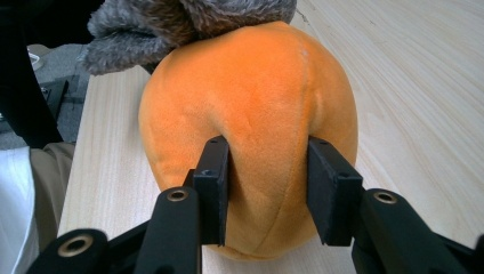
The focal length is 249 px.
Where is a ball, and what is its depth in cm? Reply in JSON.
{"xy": [246, 114], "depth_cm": 8.8}
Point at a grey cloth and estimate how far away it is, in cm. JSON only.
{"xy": [172, 23], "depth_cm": 12.7}
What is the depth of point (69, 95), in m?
1.231
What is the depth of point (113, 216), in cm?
16.6
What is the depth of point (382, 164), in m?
0.187
